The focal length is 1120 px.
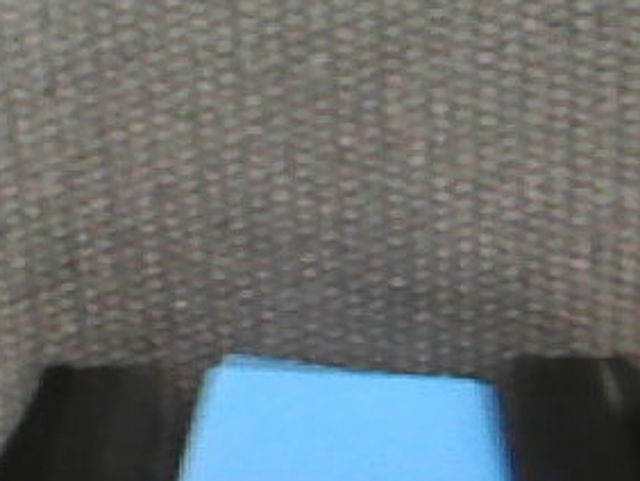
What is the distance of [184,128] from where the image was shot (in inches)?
4.90

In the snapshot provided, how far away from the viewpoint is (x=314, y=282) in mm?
129

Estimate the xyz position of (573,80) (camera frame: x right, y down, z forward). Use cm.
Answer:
(2.7, -1.7, 11.8)

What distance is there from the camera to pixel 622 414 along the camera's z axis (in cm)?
10.0

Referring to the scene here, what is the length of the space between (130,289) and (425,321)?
0.034 metres

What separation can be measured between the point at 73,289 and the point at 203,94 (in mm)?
29

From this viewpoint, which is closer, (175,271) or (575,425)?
(575,425)

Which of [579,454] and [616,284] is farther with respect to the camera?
[616,284]

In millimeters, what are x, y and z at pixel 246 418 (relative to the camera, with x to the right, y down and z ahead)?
(-7, 17, 107)

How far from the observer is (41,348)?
0.136 m

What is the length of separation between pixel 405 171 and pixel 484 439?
3.0cm

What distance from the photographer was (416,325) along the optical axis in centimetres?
13.0

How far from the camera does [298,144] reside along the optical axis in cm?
12.4

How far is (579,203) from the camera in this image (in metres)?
0.122

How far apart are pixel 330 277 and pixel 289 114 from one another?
20 millimetres

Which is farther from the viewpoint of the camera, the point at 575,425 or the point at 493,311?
the point at 493,311

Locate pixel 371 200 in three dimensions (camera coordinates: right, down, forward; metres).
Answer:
(0.006, -0.004, 0.125)

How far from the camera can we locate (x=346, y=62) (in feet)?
0.393

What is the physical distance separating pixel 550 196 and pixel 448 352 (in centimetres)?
2.2

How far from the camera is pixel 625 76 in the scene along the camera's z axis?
0.117 metres
